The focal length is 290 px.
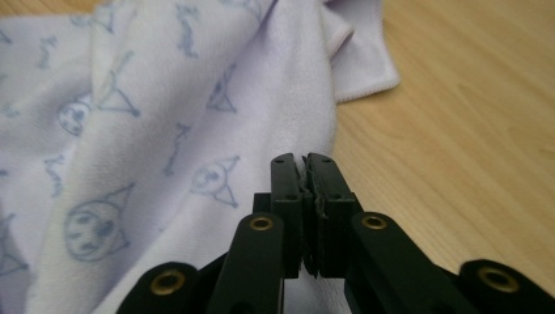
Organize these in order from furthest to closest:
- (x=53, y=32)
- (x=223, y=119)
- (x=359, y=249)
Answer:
1. (x=53, y=32)
2. (x=223, y=119)
3. (x=359, y=249)

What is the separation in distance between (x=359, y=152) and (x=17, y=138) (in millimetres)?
174

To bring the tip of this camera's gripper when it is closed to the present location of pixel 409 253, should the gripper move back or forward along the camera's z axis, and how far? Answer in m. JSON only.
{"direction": "back", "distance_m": 0.055}

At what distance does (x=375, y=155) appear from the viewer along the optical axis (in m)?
0.159

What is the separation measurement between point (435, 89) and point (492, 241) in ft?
0.307

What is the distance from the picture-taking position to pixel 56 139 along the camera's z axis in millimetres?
140

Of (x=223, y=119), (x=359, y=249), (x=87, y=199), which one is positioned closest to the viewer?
(x=359, y=249)

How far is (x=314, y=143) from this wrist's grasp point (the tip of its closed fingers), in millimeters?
13

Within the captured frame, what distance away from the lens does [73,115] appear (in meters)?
0.142

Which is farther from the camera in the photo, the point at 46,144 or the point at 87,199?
the point at 46,144

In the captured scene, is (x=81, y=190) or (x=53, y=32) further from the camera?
(x=53, y=32)

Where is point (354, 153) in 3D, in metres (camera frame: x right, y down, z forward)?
(0.043, -0.002, 0.159)

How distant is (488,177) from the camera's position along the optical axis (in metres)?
0.155

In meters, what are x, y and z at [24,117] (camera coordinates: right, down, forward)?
(-0.126, -0.020, 0.141)

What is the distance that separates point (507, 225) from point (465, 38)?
0.132 meters

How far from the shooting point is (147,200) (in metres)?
0.108

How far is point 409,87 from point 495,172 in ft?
0.225

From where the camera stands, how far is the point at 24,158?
136mm

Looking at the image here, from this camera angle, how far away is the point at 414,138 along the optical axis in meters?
0.164

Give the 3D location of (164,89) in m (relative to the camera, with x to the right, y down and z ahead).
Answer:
(-0.041, -0.024, 0.103)

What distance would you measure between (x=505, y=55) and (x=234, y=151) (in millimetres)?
200

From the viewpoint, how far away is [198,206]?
110mm

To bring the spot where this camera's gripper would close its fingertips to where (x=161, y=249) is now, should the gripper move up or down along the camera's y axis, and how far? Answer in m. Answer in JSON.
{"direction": "down", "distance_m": 0.025}

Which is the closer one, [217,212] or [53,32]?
[217,212]

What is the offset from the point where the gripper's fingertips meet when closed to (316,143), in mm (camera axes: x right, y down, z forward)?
(7, -12, 1)

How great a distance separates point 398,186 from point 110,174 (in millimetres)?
133

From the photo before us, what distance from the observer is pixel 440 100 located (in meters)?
0.176
